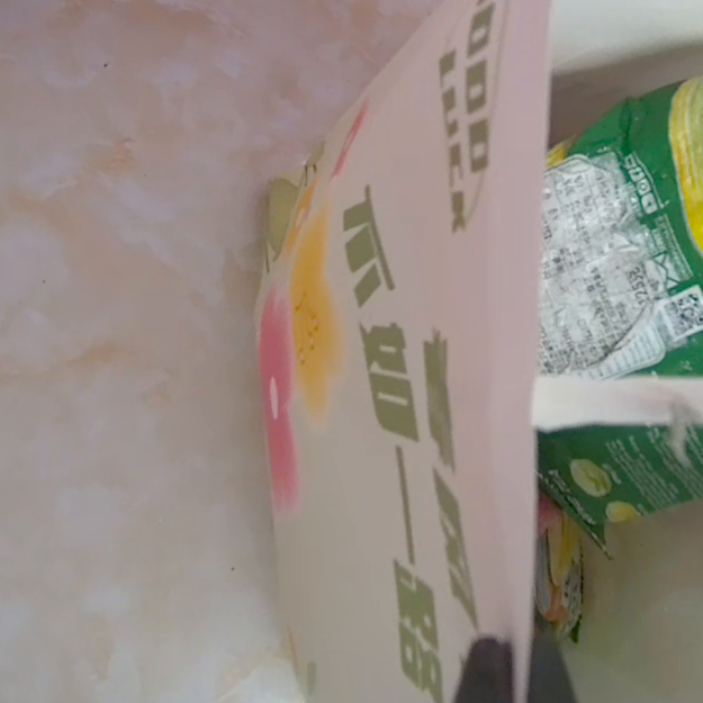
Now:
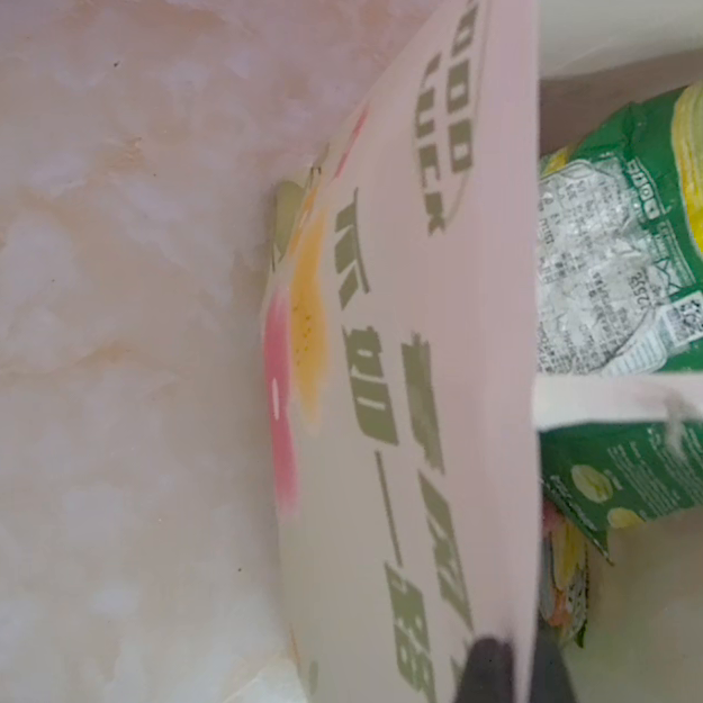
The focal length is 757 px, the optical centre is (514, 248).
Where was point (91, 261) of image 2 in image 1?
[82, 262]
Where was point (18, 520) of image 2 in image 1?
[10, 520]
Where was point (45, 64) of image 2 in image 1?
[34, 65]
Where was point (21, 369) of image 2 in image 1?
[13, 370]
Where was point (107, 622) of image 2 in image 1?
[100, 622]
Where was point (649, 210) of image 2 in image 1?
[647, 205]
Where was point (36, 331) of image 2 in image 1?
[27, 332]
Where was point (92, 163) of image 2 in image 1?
[82, 164]
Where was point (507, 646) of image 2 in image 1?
on the gripper
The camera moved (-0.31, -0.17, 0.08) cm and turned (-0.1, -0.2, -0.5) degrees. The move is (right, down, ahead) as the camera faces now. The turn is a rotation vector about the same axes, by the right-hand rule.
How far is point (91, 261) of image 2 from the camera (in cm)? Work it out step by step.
Match in image 1: (82, 262)
Lens distortion: small
Without the rotation = (82, 262) rotated by (0.1, 0.2, 0.5) degrees = (85, 257)
Disparity in x = 85 - 91 = -6 px, too small to triangulate
Depth by eye ≈ 29.3 cm
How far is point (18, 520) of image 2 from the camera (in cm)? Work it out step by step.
Match in image 1: (10, 520)
Lens distortion: small, but non-square pixels can throw off triangulation
Depth by eye ≈ 27.3 cm
